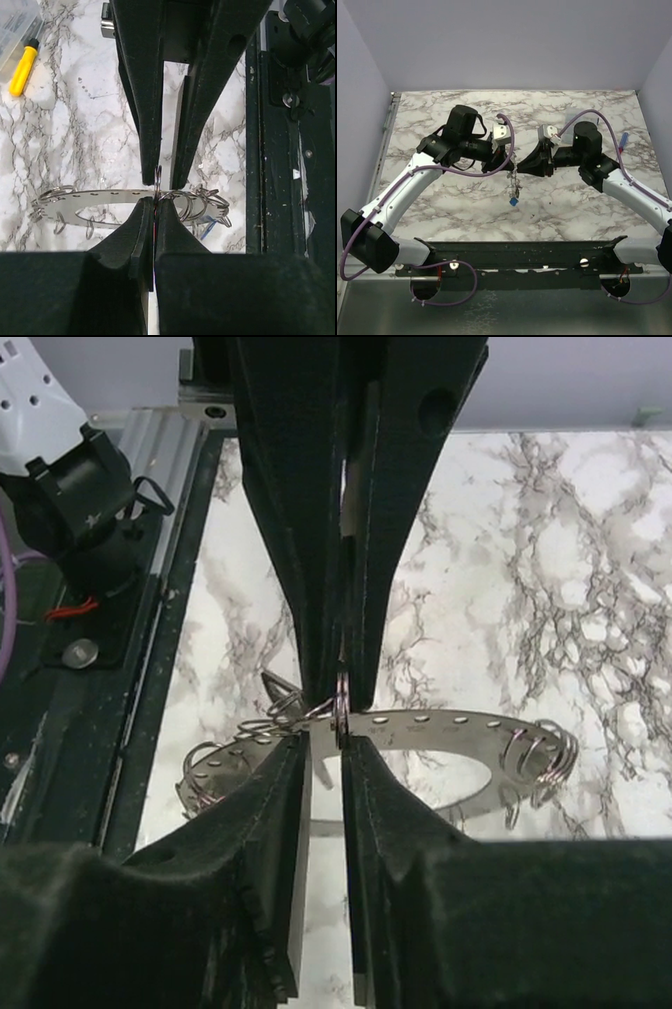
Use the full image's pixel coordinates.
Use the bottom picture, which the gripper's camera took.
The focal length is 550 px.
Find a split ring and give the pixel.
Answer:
[339, 705]

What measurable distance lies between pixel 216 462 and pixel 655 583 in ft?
1.56

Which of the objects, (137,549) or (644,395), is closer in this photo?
(137,549)

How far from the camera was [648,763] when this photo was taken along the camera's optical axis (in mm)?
395

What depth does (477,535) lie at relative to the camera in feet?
1.76

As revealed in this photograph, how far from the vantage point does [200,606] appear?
0.50 m

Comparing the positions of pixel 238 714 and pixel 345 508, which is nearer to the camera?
pixel 345 508

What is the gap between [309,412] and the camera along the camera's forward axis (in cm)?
10.6

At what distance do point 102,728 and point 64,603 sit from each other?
5.57 inches

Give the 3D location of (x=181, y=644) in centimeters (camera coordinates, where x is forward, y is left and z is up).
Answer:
(47.8, 13.4, 2.5)

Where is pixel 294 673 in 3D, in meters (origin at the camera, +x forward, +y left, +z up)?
(0.455, 0.034, -0.001)

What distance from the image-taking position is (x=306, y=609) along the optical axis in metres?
0.13

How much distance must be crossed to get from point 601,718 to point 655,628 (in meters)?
0.11

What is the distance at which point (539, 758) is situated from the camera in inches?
6.62

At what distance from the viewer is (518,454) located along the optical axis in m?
0.61

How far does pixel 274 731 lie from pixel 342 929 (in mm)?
240

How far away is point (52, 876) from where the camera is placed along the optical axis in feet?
0.10

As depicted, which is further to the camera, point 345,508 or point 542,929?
point 345,508
